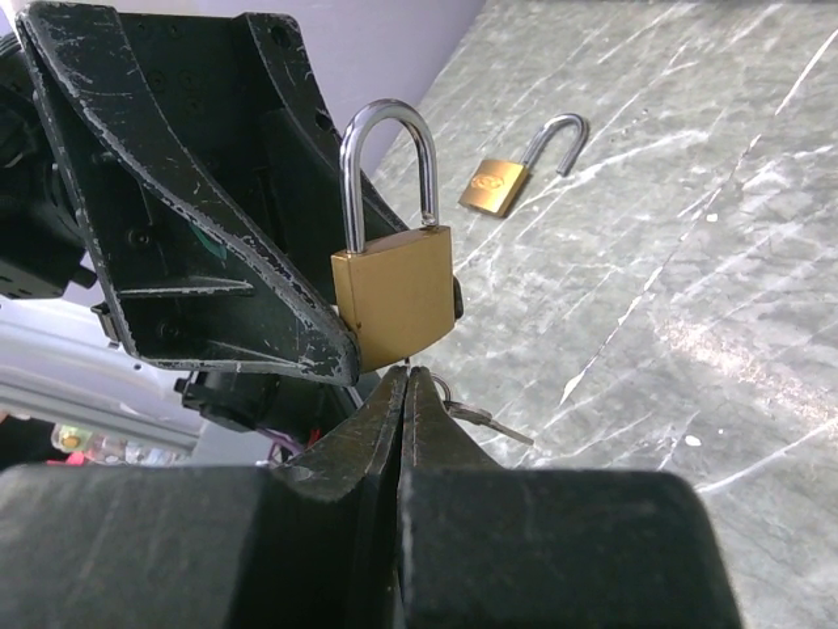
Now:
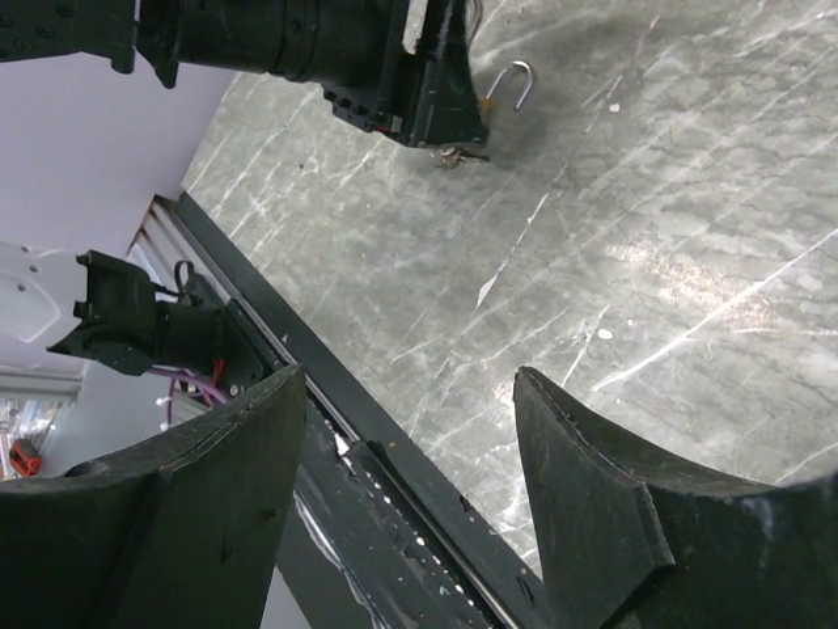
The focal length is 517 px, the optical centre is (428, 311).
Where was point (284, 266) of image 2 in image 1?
hidden
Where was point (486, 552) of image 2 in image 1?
out of view
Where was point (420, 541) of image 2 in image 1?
out of view
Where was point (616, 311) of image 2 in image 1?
[705, 418]
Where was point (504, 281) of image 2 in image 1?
[591, 378]
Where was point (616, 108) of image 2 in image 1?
[713, 218]
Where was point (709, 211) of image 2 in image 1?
[811, 321]
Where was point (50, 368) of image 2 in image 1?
[176, 422]
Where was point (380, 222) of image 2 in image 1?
[477, 314]
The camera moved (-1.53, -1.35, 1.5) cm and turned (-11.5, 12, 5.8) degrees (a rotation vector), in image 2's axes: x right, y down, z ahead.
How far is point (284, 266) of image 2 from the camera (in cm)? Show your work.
Same point in image 1: hidden, so can't triangulate
Depth ≈ 49.5 cm
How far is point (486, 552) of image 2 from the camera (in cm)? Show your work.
Same point in image 1: out of view, so can't triangulate
Depth ≈ 31.0 cm
